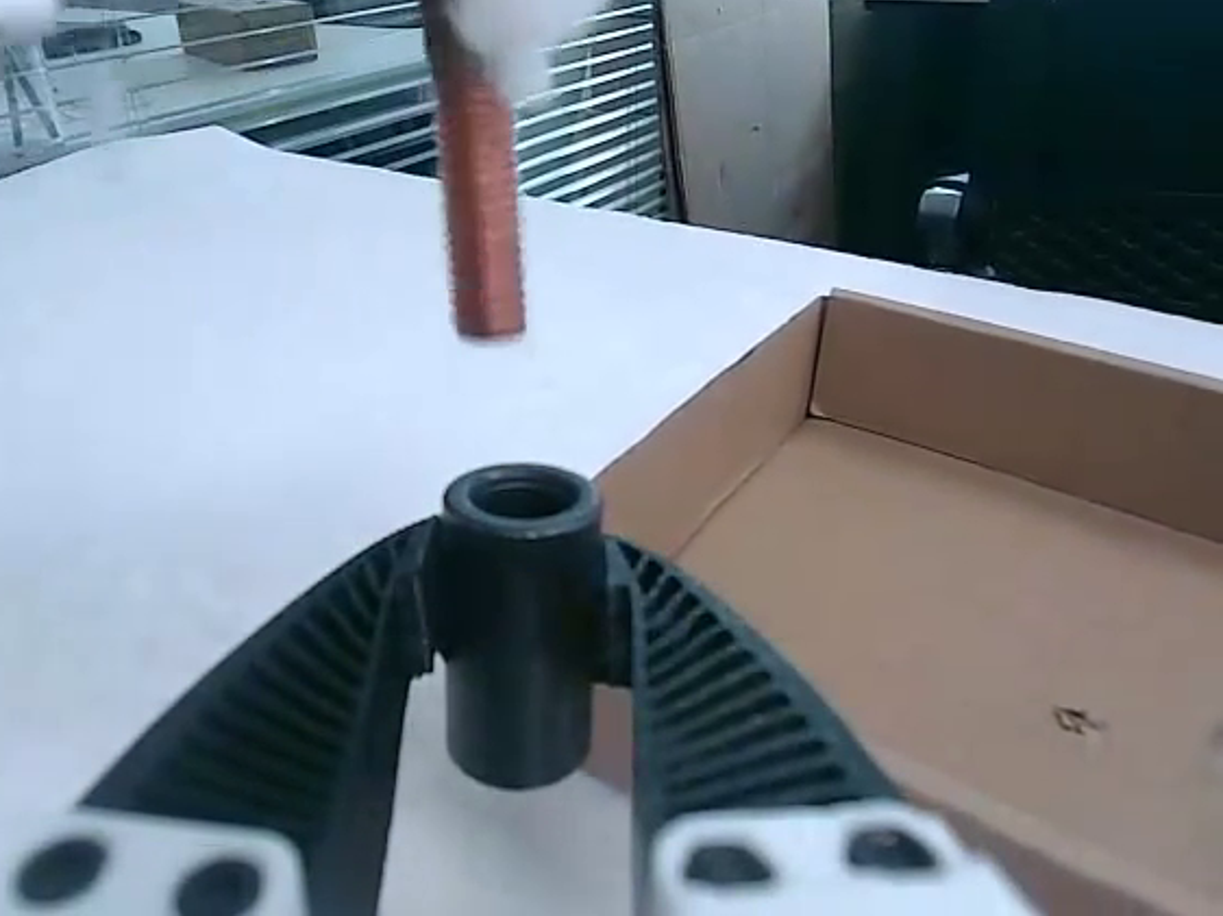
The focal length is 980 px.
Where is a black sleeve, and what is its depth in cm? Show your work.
Location: (521, 634)
Edges: (518, 464), (531, 785)
Size in the image = sqrt((531 - 518)**2 + (785 - 464)**2) = 321 px
True size ~ 4.1 cm
Distance = focal length * true size / size in the image = 980 * 4.1 / 321 = 12.5 cm
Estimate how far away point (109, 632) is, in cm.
24.7
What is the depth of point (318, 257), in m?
0.463
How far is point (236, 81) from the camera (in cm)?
78.8
